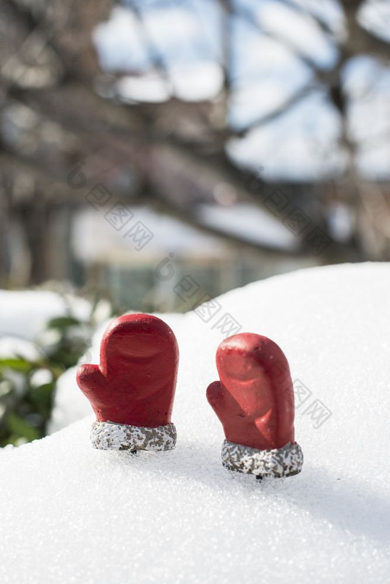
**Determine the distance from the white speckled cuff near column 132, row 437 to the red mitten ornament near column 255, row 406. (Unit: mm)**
55 mm

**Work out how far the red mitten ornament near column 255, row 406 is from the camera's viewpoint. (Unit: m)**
0.314 m

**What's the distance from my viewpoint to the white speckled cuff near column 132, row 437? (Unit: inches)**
13.0 in

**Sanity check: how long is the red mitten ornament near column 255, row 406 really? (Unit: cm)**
5.7 cm

